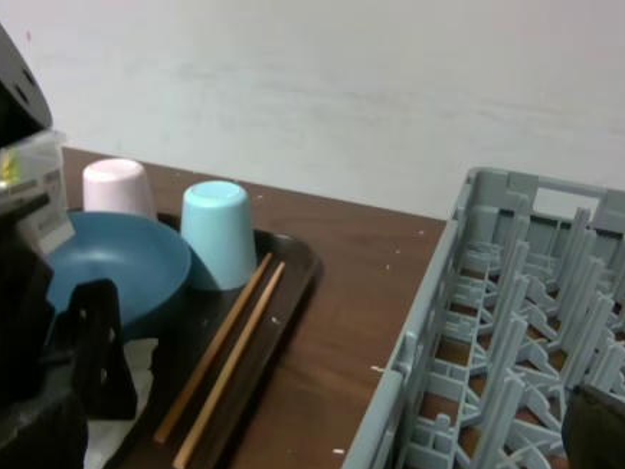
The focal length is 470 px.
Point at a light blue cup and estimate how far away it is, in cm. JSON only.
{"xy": [218, 232], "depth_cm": 40.7}
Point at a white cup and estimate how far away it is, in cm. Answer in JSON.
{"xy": [115, 180], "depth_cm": 43.9}
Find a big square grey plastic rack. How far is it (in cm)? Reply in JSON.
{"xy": [576, 299], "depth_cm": 36.7}
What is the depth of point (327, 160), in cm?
63.5
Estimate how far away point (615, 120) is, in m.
0.51
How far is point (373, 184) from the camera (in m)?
0.63
